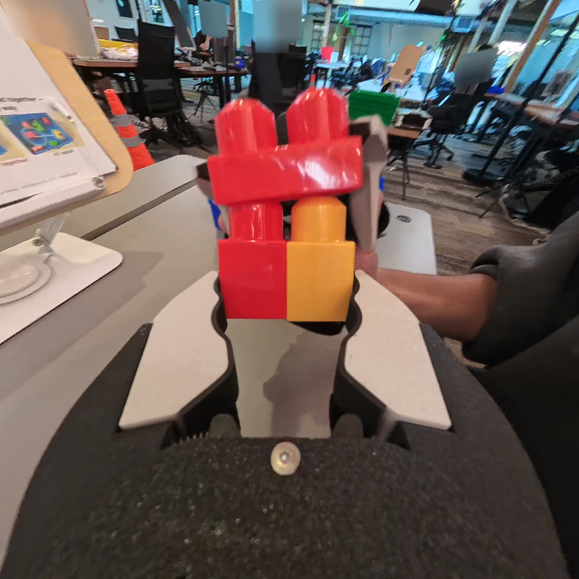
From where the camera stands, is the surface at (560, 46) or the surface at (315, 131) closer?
the surface at (315, 131)
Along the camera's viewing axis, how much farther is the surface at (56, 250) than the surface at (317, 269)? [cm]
27.0 centimetres
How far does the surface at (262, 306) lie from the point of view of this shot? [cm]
11.7 centimetres
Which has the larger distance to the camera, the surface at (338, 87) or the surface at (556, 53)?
the surface at (338, 87)
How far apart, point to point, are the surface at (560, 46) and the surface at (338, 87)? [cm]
305.1 centimetres
